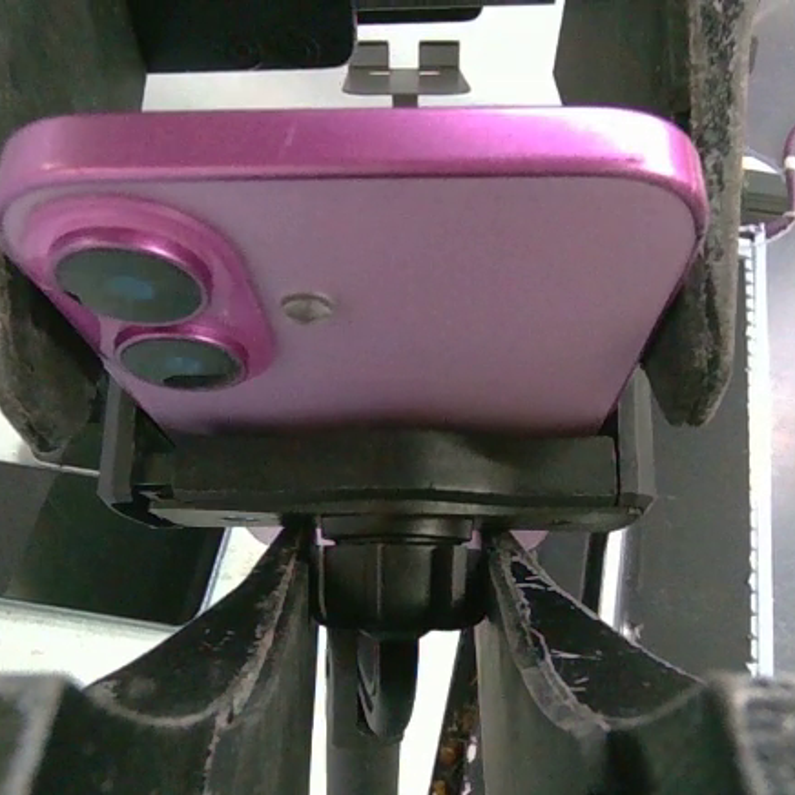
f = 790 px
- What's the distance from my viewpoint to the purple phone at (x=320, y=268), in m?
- 0.081 metres.
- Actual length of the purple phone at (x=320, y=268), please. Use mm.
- 68 millimetres.
